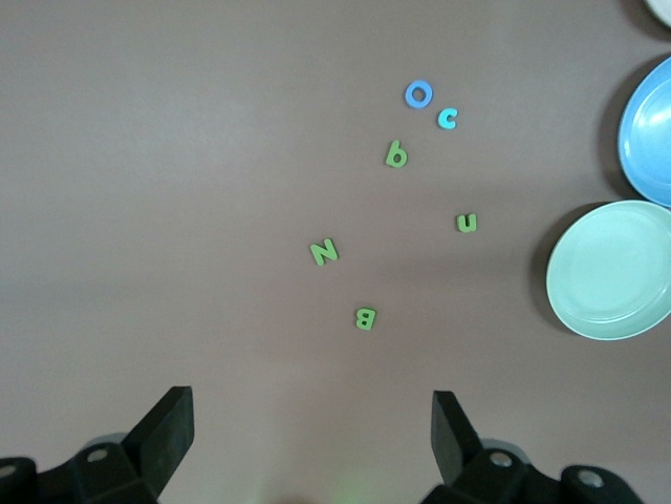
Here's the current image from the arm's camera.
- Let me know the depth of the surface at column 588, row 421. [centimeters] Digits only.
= 63.6
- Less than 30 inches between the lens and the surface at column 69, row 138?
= yes
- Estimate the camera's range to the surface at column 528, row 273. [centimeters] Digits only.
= 57.8
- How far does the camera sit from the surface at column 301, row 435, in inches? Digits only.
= 25.3
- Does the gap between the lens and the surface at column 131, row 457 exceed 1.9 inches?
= yes
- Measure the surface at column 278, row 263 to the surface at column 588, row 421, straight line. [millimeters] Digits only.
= 545
